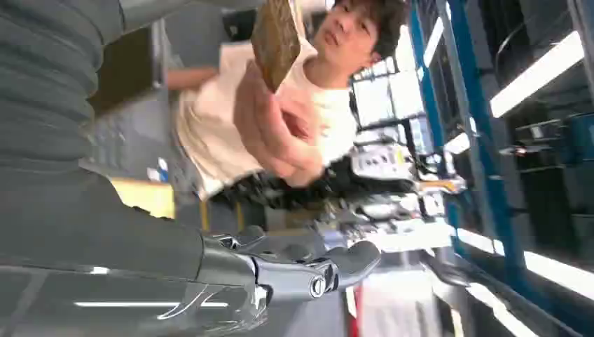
Has the surface at (482, 94) got more than 9 feet of space between it and the camera? (yes/no) Answer: yes
Please report the distance between the lens and the surface at (403, 157). I need it in feet. Number only. Answer: 6.1
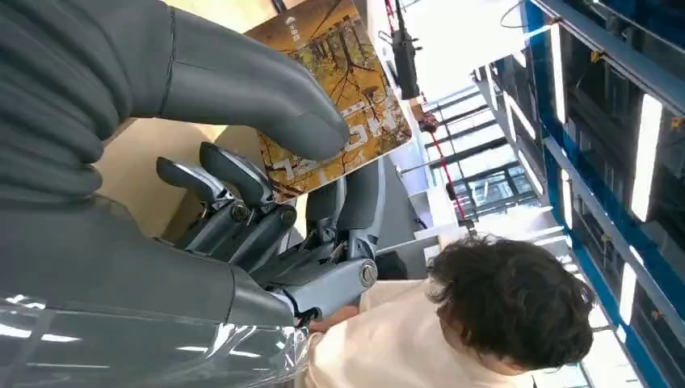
Has the surface at (661, 233) got more than 8 feet of space between it and the camera? (yes/no) Answer: yes
Please report the distance between the lens and the surface at (657, 263). I need it in feet. Number only. Answer: 10.6
